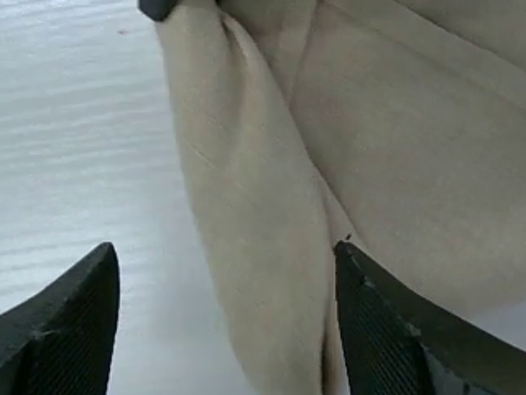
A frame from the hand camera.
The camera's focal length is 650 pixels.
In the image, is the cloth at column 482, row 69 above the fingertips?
yes

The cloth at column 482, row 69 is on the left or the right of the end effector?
right

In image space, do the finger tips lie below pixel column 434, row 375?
no

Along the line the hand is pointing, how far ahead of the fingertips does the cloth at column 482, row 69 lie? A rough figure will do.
roughly 8 centimetres

